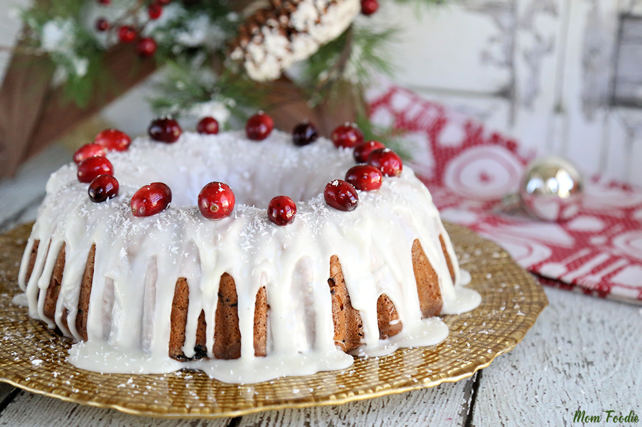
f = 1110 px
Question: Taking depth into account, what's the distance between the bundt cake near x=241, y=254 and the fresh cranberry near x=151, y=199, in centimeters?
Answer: ~5.9 cm.

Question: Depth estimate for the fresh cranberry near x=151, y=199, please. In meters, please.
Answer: ~0.604 m.

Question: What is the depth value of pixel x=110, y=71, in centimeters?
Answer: ~93.6 cm.

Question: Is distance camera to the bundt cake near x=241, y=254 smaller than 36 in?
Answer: Yes.

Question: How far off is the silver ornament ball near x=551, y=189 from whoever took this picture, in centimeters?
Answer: ~86.4 cm.

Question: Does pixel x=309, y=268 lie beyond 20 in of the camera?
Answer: Yes.

